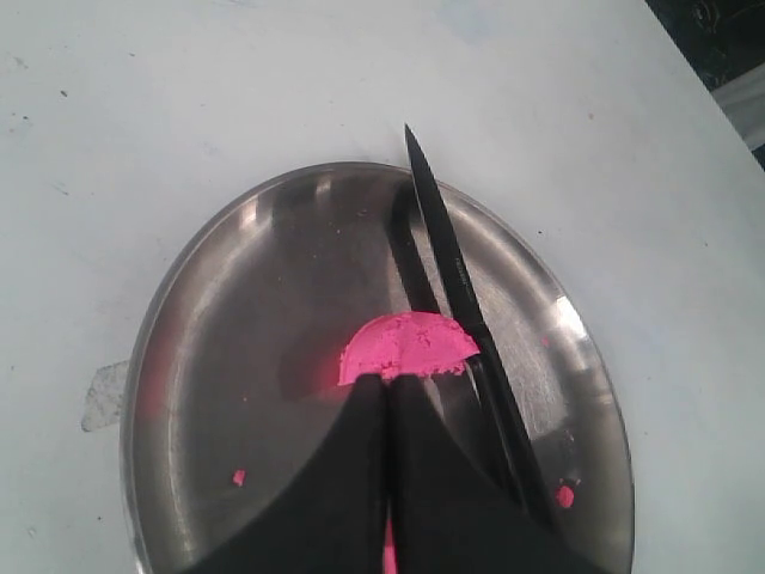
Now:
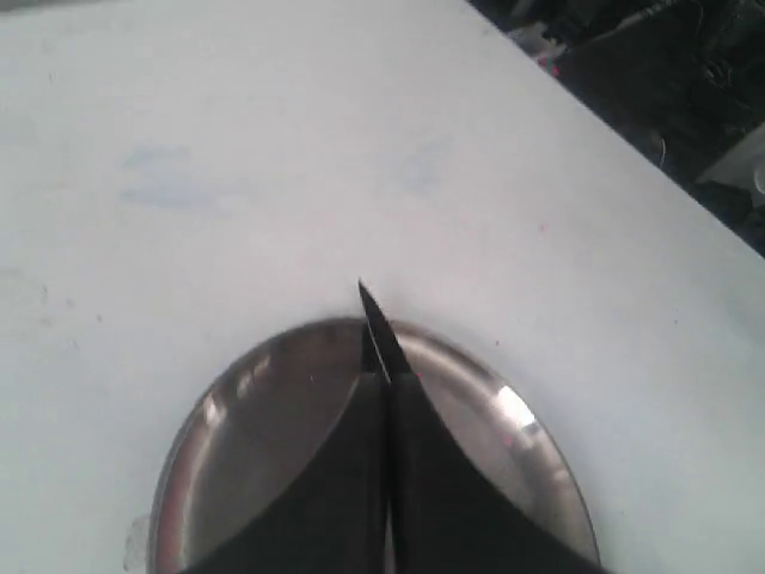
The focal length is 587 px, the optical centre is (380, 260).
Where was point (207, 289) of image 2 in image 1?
[217, 86]
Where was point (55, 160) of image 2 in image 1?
out of view
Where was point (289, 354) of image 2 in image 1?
[318, 192]
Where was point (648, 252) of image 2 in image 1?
[688, 167]
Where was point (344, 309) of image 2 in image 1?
[384, 155]
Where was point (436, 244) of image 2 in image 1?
[488, 102]
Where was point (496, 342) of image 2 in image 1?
[540, 230]
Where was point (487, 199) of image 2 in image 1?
[543, 64]
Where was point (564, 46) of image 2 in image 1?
out of view
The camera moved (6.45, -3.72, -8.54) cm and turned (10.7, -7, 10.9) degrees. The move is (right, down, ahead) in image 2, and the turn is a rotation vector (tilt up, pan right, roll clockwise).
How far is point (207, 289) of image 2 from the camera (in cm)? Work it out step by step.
In image 1: (217, 86)
Lens distortion: small
With the camera's turn undone = (217, 86) rotated by (-10.7, 7, -10.9) degrees = (278, 228)
Disparity in x = 278 − 207 = 71 px
Pixels from centre = 278 − 380 = -102 px
Depth = (focal length × move right − pixels from centre × move ahead) / disparity = (587 × 6.45 − (-102) × (-8.54)) / 71 = (3786.15 − 871.08) / 71 = 2915.07 / 71 = 41.1 cm
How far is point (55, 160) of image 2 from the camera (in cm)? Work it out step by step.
In image 1: out of view, so can't triangulate
Estimated depth ≈ 42.8 cm
